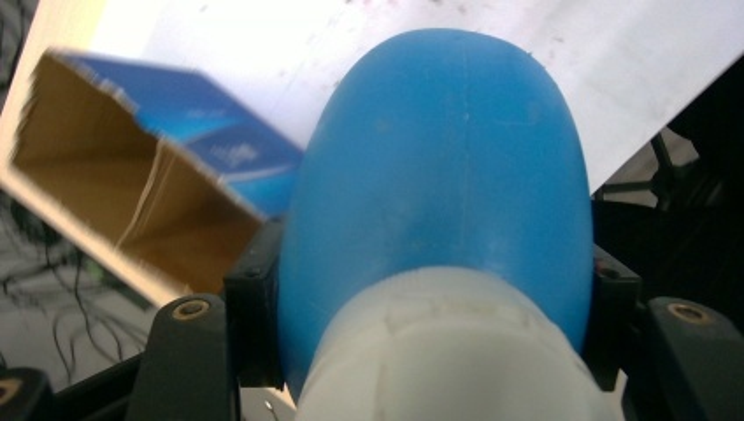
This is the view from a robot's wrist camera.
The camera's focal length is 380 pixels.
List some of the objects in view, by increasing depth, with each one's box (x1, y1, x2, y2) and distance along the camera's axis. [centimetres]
blue cardboard box: [12, 51, 302, 291], 26.8 cm
black office chair: [593, 58, 744, 332], 49.3 cm

